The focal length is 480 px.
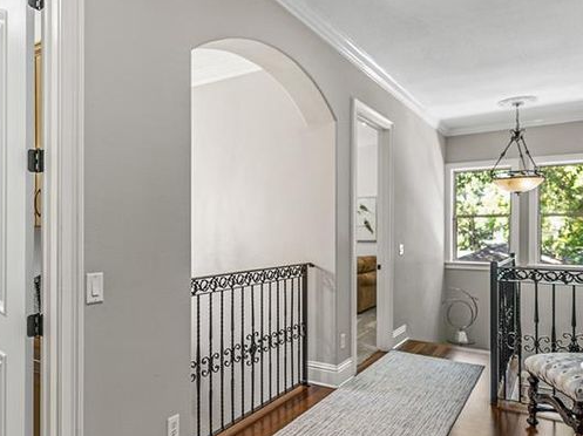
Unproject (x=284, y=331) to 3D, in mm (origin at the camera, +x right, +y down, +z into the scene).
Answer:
(-68, 898, 3761)

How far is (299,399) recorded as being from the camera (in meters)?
3.57

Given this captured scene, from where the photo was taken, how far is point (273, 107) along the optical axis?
437cm

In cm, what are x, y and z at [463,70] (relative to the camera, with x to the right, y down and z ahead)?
(159, -137, 466)

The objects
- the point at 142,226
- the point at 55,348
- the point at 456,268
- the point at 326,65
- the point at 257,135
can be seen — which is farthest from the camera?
the point at 456,268

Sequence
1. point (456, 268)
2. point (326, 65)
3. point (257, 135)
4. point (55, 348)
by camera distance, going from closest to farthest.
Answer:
point (55, 348), point (326, 65), point (257, 135), point (456, 268)

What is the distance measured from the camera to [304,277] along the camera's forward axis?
155 inches

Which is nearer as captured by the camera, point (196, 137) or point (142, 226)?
point (142, 226)

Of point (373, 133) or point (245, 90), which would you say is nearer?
point (245, 90)

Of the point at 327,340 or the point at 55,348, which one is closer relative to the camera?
the point at 55,348

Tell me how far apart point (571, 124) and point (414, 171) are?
2.25m

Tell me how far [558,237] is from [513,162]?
3.69 ft

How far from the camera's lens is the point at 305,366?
393 centimetres

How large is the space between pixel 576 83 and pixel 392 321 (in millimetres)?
3059

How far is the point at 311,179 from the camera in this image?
401cm

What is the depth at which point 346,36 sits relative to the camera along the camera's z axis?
3.82 meters

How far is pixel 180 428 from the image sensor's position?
2.22 m

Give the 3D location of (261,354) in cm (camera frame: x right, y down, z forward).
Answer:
(-23, 101, 349)

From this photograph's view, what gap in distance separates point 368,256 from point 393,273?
2.12m

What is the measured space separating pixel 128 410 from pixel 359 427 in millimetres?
1666

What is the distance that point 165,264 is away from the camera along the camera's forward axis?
2146mm

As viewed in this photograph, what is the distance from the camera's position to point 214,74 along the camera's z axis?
4692 mm

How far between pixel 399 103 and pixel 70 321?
4.37m
